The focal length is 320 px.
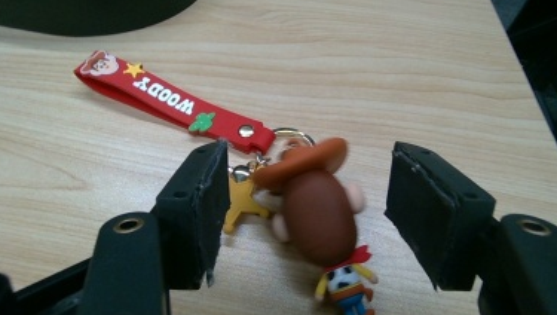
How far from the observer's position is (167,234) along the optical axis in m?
0.073

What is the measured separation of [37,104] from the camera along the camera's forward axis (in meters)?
0.167

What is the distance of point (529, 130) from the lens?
176mm

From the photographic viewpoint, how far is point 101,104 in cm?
16.9

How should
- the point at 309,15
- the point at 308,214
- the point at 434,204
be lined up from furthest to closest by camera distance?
the point at 309,15 > the point at 308,214 > the point at 434,204

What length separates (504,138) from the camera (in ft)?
0.560

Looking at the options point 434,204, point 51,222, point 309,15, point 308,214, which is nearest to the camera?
point 434,204

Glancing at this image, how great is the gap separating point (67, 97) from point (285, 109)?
11.6 cm

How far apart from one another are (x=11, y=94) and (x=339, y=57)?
0.185 meters

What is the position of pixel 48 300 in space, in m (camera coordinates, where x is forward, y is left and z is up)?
(0.064, 0.046, -0.028)

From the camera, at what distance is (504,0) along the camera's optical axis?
158.5cm

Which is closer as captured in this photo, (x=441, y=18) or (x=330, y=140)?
(x=330, y=140)

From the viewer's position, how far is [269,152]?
6.16 inches

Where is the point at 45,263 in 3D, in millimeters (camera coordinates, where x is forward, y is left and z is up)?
(121, 87, -40)

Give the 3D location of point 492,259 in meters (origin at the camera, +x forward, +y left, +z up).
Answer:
(0.069, -0.046, -0.022)

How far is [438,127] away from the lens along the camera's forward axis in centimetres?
17.3

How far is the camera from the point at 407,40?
21.9 cm

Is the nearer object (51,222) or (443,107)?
(51,222)

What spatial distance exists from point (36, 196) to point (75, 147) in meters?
0.027

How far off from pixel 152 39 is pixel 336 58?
11.7cm

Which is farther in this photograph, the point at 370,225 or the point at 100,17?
the point at 100,17

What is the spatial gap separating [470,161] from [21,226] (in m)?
0.203

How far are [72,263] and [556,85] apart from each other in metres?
1.440
